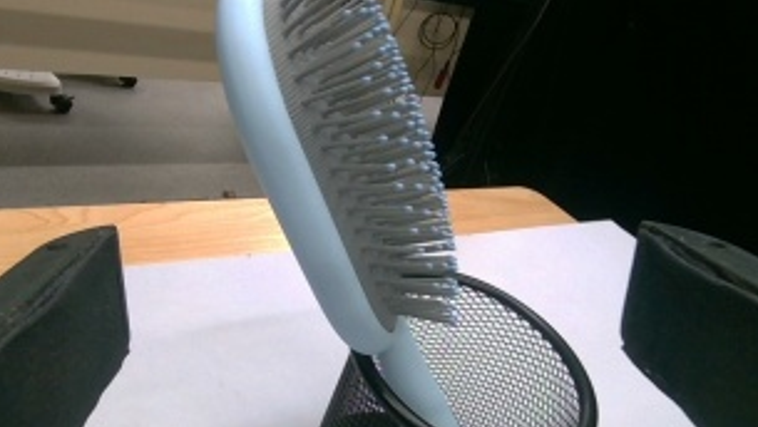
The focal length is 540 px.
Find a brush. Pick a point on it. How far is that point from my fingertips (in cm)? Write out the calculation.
Where the fingertips would meet: at (365, 249), depth ≈ 11.4 cm
Brush: at (324, 100), depth ≈ 12.4 cm
Forward = object depth - fingertip depth = 12.4 - 11.4 = 1.0 cm
Right of the fingertips ≈ -0.8 cm
Down from the fingertips ≈ -3.3 cm
Straight-line distance = √(forward² + right² + down²) = √(1.0² + (-0.8)² + (-3.3)²) = 3.5 cm
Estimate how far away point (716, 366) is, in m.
0.075
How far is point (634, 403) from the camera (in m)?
0.331
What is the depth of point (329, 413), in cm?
21.4
